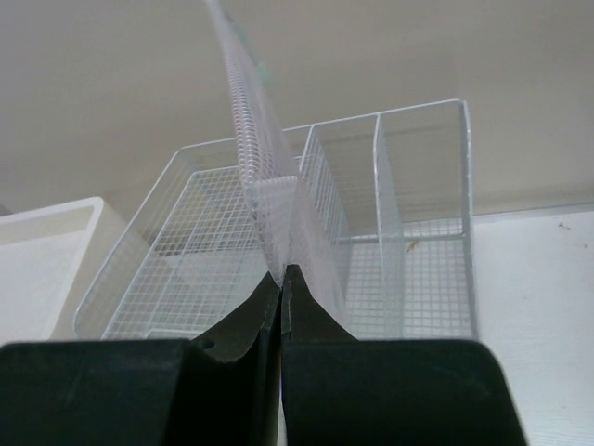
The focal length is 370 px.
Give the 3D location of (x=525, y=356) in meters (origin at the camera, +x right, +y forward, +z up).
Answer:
(0.276, 0.441, -0.159)

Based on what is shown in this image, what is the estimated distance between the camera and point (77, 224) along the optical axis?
19.11 inches

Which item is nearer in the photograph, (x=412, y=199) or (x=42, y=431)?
(x=42, y=431)

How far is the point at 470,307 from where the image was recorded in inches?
19.56

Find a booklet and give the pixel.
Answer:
[264, 195]

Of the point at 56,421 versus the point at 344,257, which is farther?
the point at 344,257

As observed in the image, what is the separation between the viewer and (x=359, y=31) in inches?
16.19

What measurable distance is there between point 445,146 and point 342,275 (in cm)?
23.6

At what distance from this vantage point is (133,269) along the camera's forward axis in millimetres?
466

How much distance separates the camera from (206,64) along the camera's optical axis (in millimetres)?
469

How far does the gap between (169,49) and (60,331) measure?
0.35 m

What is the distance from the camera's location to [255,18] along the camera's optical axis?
0.42 meters

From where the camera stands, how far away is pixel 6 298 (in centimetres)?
44.4

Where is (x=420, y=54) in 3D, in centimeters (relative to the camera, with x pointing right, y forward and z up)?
(14.1, 42.1, 19.8)

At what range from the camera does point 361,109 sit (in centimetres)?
48.8

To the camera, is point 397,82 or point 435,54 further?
point 397,82

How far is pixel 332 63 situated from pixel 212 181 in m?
0.27

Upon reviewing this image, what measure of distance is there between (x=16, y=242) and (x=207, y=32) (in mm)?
408
